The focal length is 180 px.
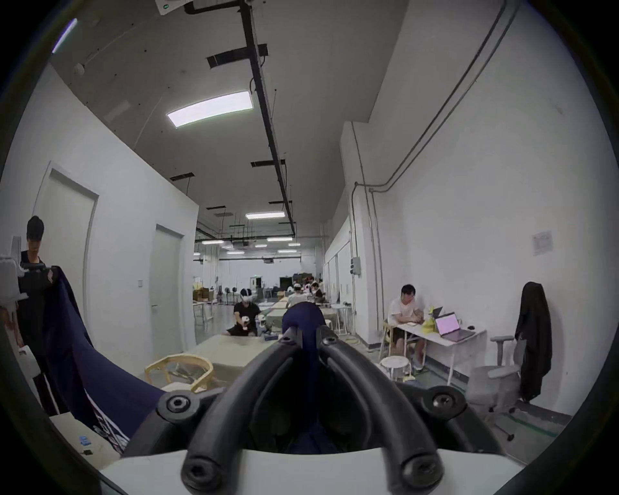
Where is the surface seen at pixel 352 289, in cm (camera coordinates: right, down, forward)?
(104.8, 100.6, 435.1)

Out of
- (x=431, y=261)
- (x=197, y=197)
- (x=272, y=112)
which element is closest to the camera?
(x=431, y=261)

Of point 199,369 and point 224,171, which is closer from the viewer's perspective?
point 199,369

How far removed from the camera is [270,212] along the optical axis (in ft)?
18.333

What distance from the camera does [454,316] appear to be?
1443 mm

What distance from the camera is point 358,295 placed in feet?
12.695

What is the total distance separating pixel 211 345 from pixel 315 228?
6909 mm

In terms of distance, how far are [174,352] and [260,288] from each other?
4969mm

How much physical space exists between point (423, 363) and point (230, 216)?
31.955ft

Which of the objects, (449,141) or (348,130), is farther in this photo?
(348,130)

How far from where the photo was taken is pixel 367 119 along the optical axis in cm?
392.4

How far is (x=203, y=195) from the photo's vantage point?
23.364 feet

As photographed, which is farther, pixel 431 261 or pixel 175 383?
pixel 431 261

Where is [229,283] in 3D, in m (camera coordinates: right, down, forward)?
(-3.408, 1.491, 7.282)

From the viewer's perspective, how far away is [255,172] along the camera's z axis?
610.4 centimetres

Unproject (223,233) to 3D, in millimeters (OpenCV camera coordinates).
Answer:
(-4505, -757, 8939)

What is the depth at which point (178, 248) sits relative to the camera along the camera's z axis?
2949mm

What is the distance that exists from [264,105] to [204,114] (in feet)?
2.675

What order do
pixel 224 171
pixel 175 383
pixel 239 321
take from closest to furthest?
1. pixel 175 383
2. pixel 239 321
3. pixel 224 171

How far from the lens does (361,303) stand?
11.927ft

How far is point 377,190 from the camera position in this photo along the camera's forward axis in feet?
11.960

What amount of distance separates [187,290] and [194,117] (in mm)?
3026

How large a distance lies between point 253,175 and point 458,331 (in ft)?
23.110
